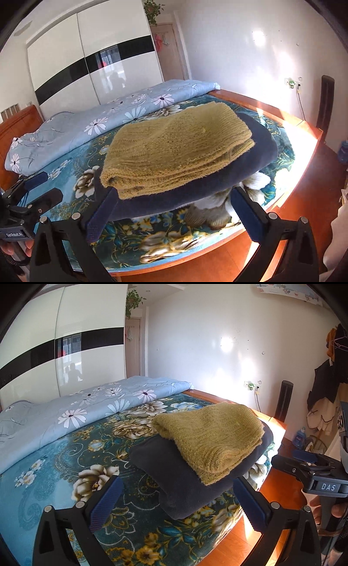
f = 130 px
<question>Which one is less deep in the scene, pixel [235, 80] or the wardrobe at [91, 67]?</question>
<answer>wardrobe at [91, 67]</answer>
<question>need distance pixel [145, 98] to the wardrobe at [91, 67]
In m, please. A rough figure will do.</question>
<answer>1.4</answer>
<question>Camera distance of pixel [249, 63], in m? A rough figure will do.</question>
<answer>1.4</answer>
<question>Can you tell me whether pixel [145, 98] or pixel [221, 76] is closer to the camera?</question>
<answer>pixel [145, 98]</answer>
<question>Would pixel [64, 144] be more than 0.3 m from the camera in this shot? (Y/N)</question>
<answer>Y.</answer>
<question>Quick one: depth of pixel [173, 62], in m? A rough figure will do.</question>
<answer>3.1</answer>
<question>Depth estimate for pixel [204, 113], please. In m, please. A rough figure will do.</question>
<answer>0.3</answer>
